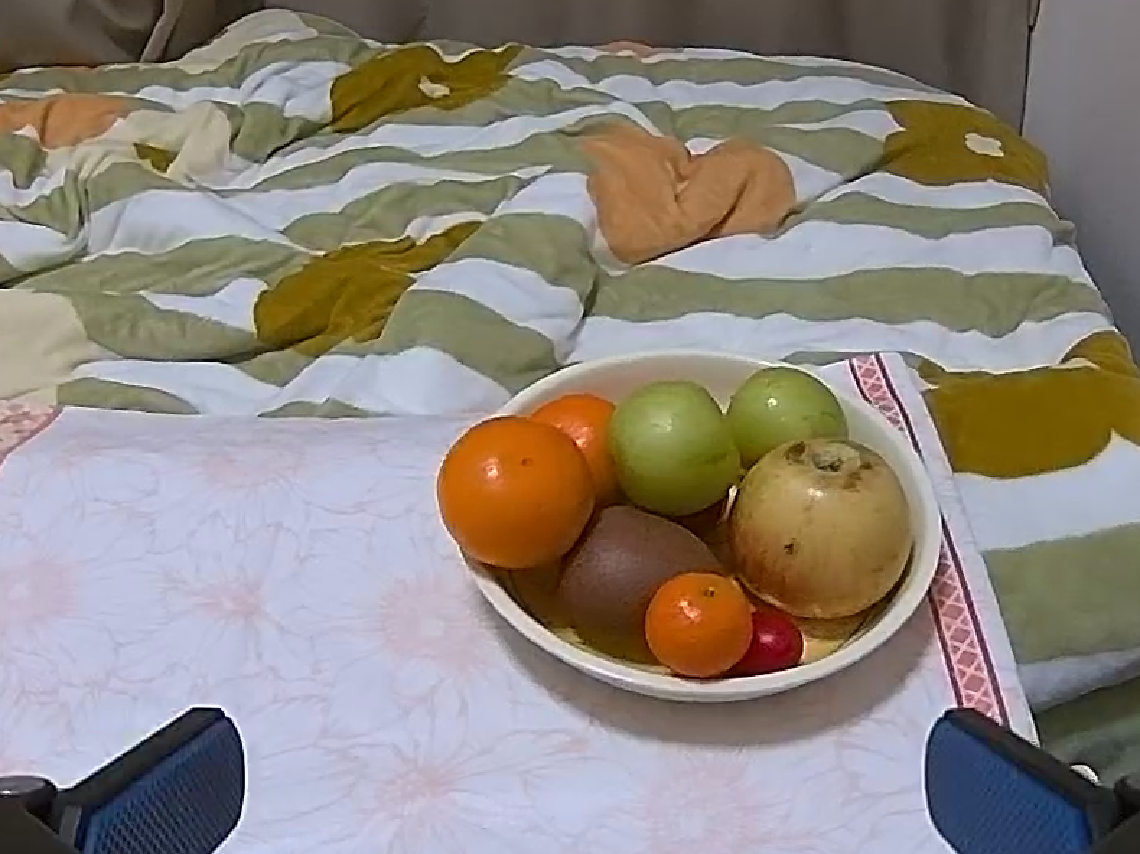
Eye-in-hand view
In the camera image, which one lacks the other on its right side: the yellowish pear-like fruit seen at (823, 527) or the brown kiwi?
=> The yellowish pear-like fruit.
If this photo were printed and then turned round through a full circle, which side would the floral cloth seen at (274, 618) be on, right or left?
=> Left.
Which direction should a lid resting on the brown kiwi be shifted in the image to cover the yellowish pear-like fruit seen at (823, 527) instead, left or right?
=> Right.
